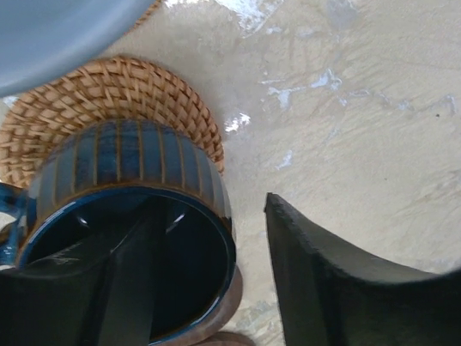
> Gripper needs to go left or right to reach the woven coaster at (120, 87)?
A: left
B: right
A
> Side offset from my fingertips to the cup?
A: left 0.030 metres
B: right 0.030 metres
A
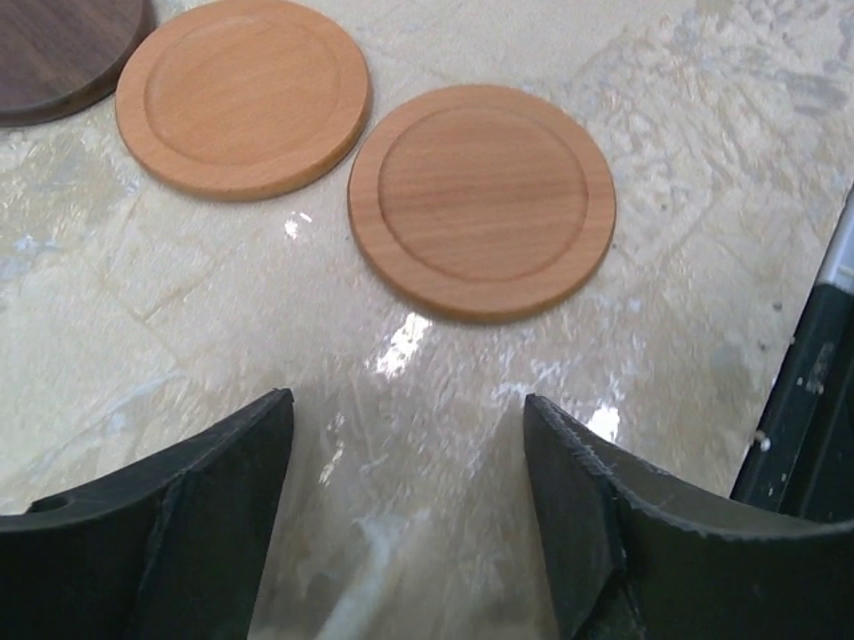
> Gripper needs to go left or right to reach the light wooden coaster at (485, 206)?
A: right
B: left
A
